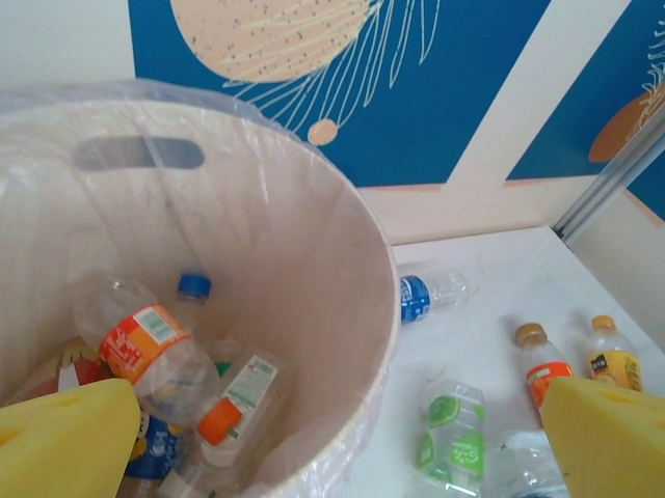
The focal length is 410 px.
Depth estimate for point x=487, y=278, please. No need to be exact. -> Estimated at 69 centimetres.
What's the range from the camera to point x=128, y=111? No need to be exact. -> Around 27 centimetres.
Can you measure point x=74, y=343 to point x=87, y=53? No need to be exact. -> Somewhere around 23 centimetres.
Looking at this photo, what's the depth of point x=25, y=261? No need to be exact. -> Point x=25, y=261 sits about 28 centimetres away.
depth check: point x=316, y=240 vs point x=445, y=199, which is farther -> Point x=445, y=199.
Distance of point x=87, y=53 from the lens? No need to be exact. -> 32 centimetres from the camera.
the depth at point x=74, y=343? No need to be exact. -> Close to 32 centimetres.
